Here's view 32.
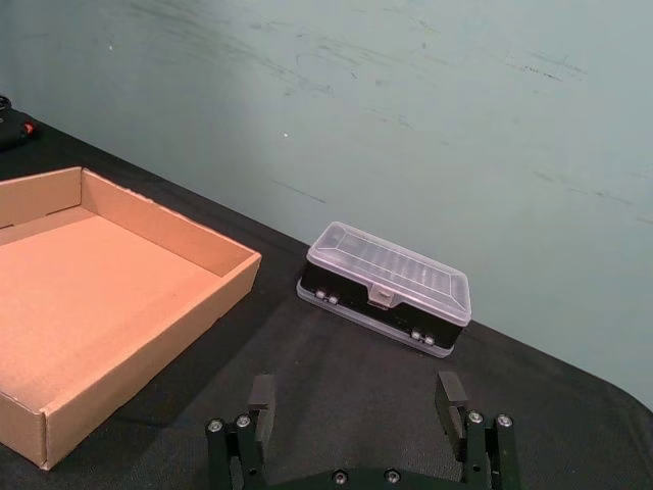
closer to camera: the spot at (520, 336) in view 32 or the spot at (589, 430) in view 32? The spot at (589, 430) in view 32 is the nearer one.
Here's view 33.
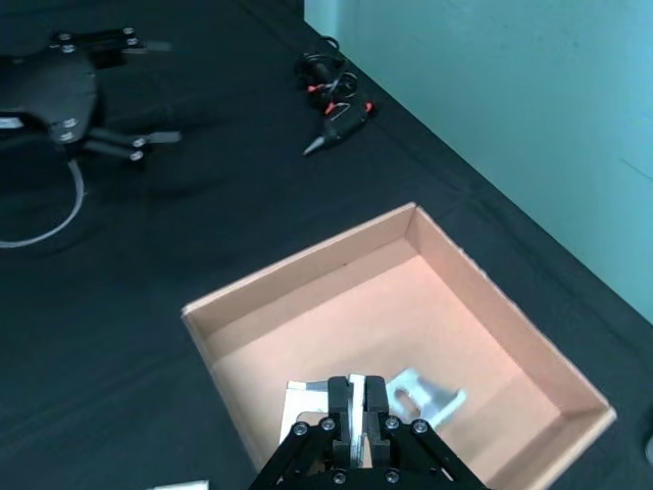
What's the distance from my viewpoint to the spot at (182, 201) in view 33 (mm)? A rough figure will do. Somewhere near 367 millimeters.
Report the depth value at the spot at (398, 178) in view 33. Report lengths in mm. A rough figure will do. The camera is 414 millimeters from the spot at (398, 178) in view 33.
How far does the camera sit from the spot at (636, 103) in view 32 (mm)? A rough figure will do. Somewhere near 533 millimeters.
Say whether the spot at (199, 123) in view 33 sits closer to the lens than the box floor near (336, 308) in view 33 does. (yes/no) no
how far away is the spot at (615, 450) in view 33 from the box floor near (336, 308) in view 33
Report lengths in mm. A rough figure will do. The distance is about 216 millimeters.
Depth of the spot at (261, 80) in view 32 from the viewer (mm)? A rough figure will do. It's about 703 millimeters away.
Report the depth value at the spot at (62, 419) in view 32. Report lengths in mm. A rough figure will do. Depth: 182 millimeters.
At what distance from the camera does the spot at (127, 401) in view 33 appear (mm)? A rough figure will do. Roughly 261 millimeters from the viewpoint.
